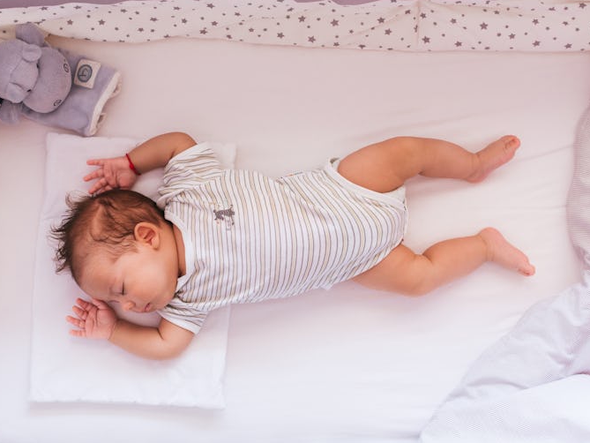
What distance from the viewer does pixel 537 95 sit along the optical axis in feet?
4.16

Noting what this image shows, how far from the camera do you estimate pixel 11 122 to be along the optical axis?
1168mm

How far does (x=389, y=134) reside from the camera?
1251 mm

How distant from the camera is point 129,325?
3.79 feet

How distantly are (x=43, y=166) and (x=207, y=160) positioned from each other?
0.34m

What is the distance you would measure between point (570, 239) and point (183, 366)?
2.74ft

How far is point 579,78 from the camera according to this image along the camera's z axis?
127cm

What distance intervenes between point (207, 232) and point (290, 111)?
0.32m

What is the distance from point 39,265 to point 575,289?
1.07 meters

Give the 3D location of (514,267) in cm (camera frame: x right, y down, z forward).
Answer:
(44, 9, 122)

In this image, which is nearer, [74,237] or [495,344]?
[74,237]

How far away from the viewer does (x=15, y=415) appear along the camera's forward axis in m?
1.16

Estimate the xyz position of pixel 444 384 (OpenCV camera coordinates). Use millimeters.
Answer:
(300, 328, 1218)

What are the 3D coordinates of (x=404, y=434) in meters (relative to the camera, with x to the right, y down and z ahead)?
(0.22, 0.42, 1.20)

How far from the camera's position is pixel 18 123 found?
1.20m

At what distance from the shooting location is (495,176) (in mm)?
1261

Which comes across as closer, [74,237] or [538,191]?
[74,237]

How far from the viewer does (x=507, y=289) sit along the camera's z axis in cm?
125

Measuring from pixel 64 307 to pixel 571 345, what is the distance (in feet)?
3.28

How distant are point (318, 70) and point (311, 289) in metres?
0.46

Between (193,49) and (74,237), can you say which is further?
(193,49)
